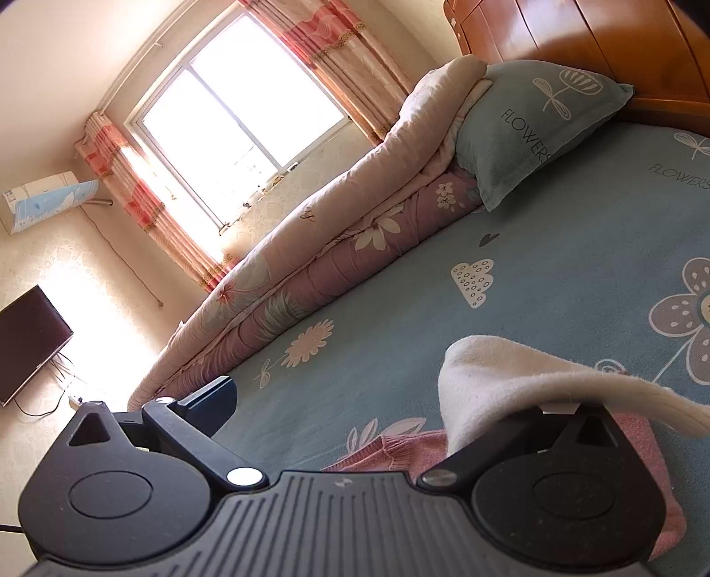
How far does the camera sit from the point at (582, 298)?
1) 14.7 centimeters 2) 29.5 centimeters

2

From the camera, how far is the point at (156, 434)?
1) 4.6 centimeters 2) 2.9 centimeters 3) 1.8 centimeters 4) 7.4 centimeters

4

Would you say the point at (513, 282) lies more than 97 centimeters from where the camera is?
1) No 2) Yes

1

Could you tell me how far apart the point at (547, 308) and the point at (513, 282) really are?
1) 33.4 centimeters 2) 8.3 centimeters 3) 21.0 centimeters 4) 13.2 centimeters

2

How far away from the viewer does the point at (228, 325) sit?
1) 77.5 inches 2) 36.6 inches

2

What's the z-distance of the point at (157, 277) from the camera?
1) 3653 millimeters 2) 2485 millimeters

2

